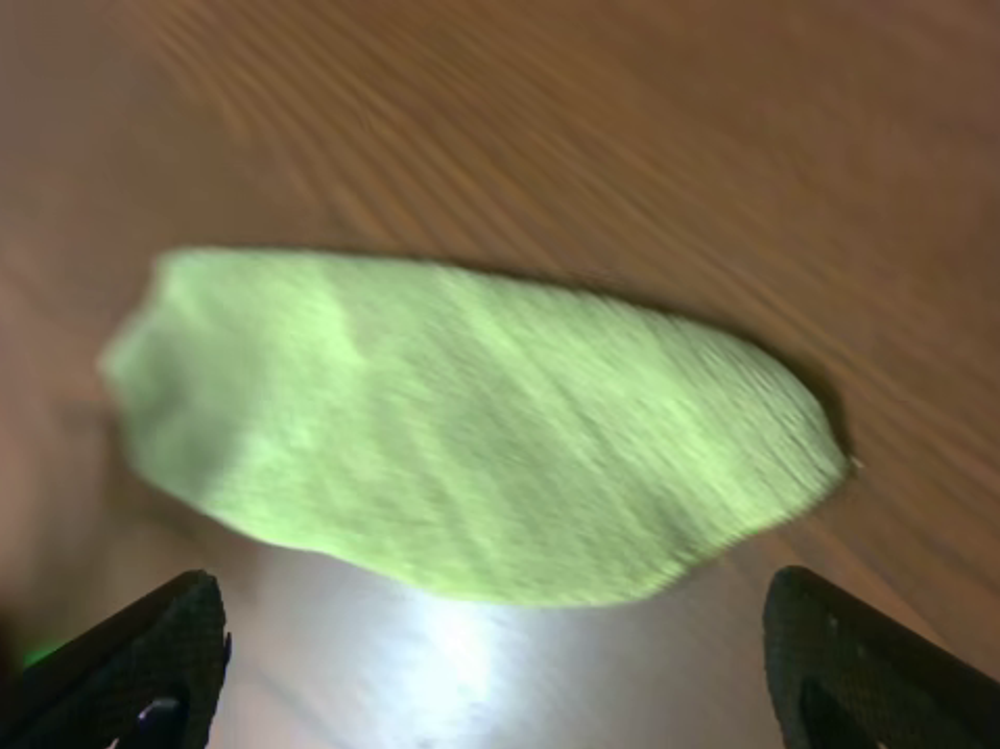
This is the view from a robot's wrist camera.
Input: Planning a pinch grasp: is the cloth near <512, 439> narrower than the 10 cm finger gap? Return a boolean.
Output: False
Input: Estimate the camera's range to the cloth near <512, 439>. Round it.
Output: Seen from the camera, the cloth near <512, 439> lies at a depth of 0.28 m.
